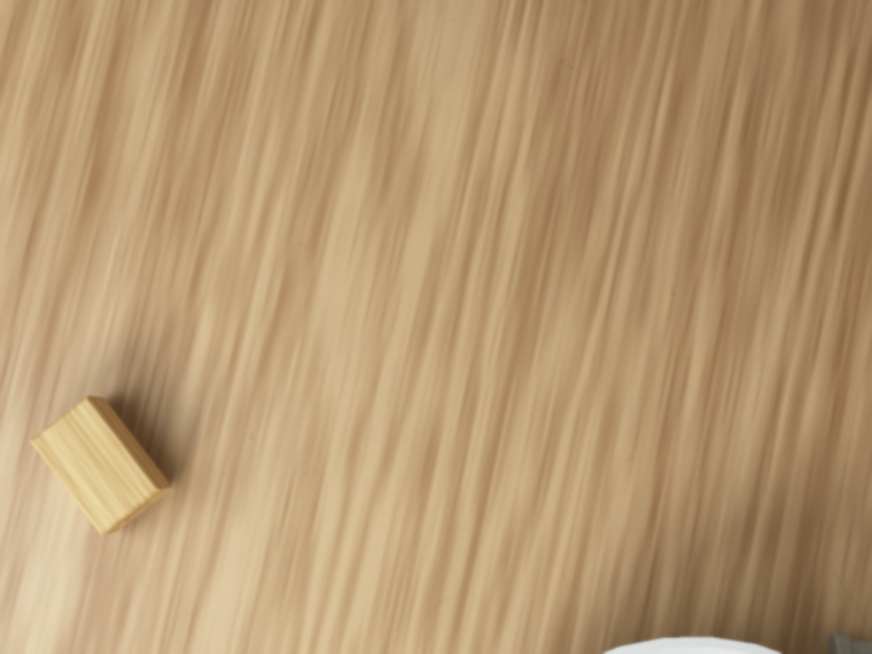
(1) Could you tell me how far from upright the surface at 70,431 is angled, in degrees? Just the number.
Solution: 90
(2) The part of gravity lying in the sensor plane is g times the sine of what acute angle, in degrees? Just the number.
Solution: 6
